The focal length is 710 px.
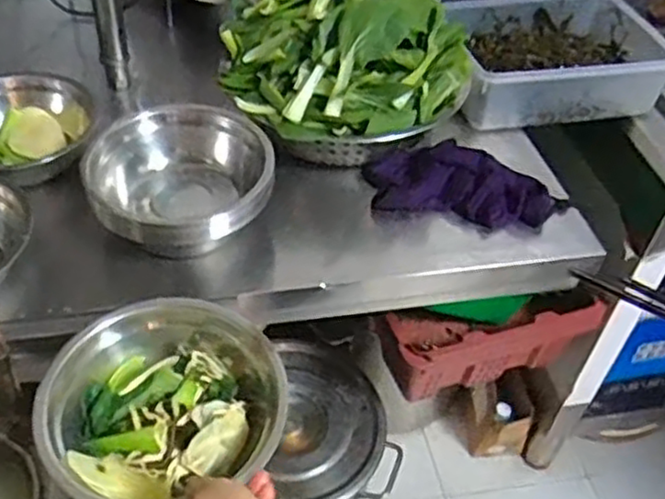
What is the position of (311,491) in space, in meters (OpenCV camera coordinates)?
(-0.032, 0.367, 1.095)

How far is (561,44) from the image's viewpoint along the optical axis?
1.040 m

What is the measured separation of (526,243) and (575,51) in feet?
1.237

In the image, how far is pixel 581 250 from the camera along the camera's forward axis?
0.778 m

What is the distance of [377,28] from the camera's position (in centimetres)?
77.2

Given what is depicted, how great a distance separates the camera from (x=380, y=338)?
1.213m

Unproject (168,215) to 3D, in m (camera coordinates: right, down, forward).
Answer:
(-0.184, -0.038, 0.792)

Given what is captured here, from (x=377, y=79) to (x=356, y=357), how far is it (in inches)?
24.66

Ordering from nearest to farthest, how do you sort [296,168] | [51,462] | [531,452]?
[51,462] < [296,168] < [531,452]

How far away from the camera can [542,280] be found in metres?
0.794

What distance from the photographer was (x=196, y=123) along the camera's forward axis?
2.567 ft

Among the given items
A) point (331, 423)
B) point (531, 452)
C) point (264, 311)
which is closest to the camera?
point (264, 311)

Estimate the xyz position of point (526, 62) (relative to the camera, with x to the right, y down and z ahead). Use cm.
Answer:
(25.5, -24.6, 95.6)

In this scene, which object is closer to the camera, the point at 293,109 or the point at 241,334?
the point at 241,334

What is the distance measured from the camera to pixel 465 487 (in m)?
1.417

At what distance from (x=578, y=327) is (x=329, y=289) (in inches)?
19.54

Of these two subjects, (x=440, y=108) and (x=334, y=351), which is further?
(x=334, y=351)

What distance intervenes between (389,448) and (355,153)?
1.819ft

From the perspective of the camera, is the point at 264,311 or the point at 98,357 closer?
the point at 98,357

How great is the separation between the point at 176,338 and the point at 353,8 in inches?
16.28

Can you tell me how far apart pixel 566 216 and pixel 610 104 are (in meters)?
0.208

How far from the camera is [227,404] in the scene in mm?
586

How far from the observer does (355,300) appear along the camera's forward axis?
76.3cm
